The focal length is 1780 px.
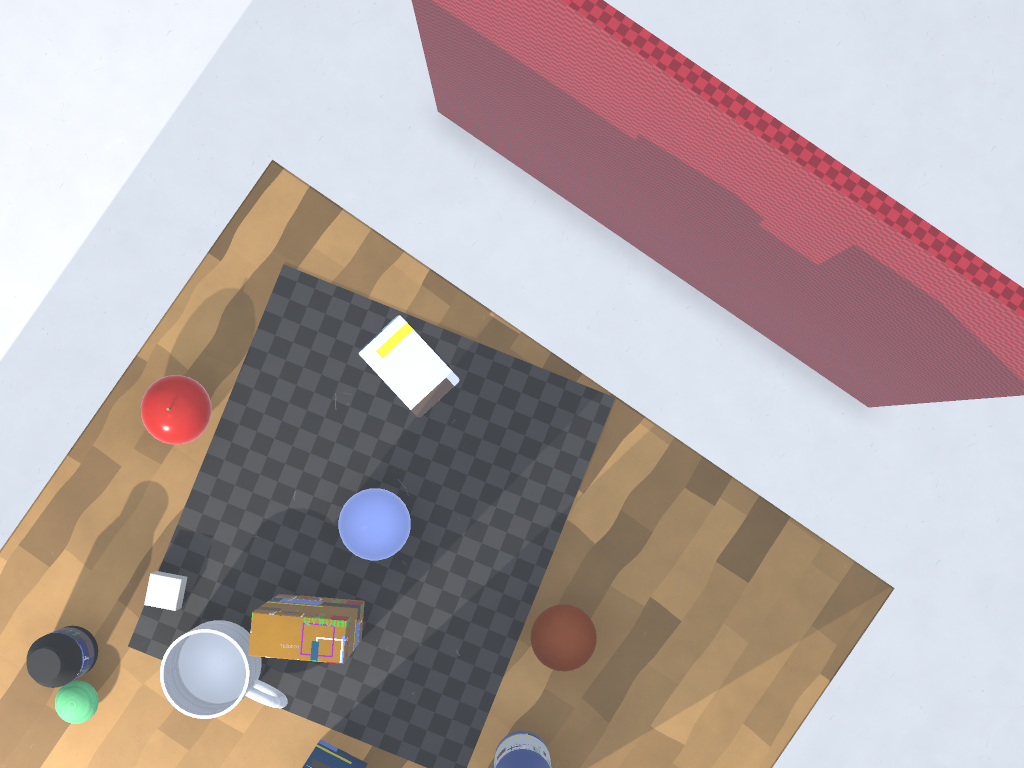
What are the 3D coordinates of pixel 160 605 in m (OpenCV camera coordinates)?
(-0.326, 0.206, 1.656)

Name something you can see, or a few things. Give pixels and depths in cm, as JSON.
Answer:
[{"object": "box", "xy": [306, 628], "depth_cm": 151.0}, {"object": "ball", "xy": [374, 524], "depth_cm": 162.1}]

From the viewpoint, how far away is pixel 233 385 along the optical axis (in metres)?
1.693

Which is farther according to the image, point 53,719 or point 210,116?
point 210,116

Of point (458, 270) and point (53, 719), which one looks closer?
point (53, 719)

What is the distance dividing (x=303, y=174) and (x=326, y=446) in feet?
3.003

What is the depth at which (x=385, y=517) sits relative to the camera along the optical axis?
1624mm

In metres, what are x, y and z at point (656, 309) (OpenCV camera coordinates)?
(0.204, -0.105, 2.519)

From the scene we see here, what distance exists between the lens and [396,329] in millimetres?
1692

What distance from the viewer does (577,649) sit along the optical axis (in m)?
1.628

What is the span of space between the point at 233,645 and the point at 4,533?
3.103 ft

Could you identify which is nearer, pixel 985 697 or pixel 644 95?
pixel 644 95

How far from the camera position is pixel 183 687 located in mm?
1670

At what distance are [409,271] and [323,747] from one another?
0.453 m

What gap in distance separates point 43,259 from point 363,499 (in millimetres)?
1070

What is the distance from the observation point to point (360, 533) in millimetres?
1623

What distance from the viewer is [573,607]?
165.0 centimetres

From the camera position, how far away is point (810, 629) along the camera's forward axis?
168.6 cm
